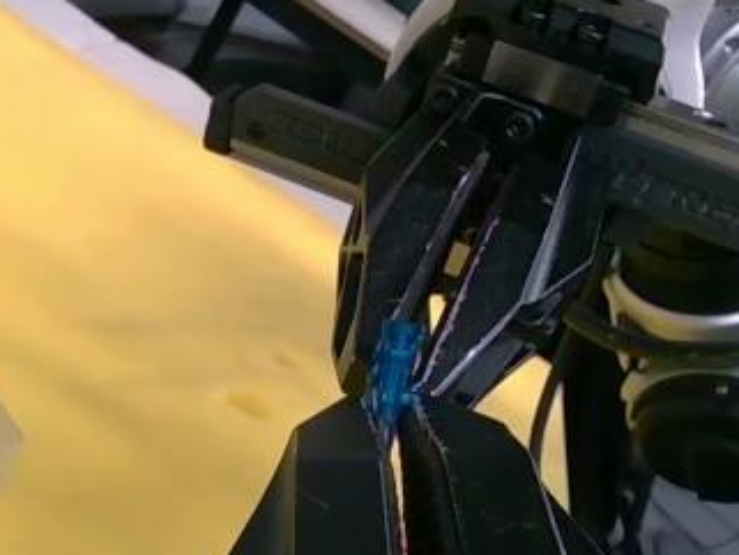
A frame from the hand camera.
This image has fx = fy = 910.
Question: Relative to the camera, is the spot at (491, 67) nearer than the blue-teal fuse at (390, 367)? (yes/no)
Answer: No.

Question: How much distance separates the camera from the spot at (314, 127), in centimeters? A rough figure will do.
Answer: Approximately 18 centimeters.

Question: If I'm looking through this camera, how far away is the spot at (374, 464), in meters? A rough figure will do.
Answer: It's 0.08 meters away.

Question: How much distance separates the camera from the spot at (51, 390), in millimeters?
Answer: Somewhere near 310 millimeters.

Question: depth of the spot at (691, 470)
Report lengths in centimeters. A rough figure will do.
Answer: 35 centimeters, roughly.

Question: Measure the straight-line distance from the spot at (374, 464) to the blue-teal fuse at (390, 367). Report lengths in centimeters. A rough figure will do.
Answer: It's about 3 centimeters.

